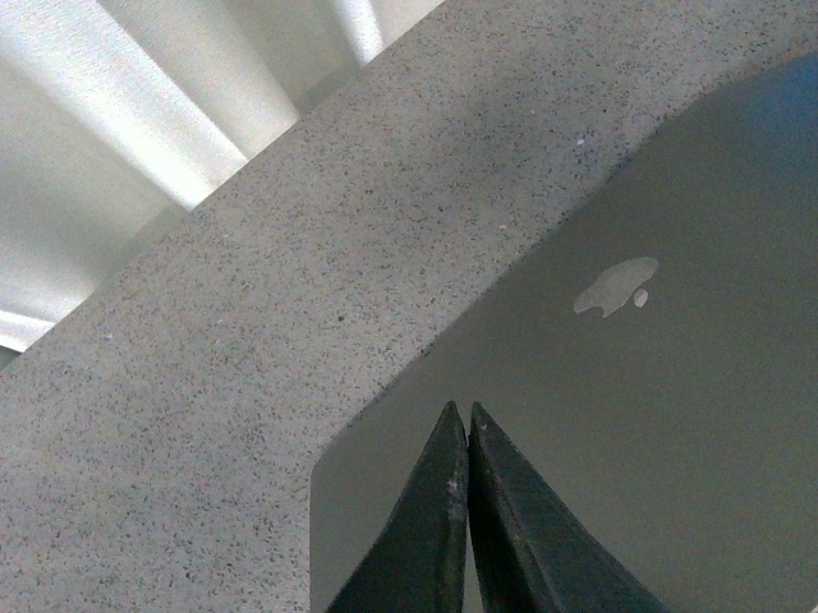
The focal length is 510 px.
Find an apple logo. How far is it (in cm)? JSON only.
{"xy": [609, 293], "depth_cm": 26.6}
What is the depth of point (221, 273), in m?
0.354
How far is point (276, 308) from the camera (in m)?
0.330
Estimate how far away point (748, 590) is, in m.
0.198
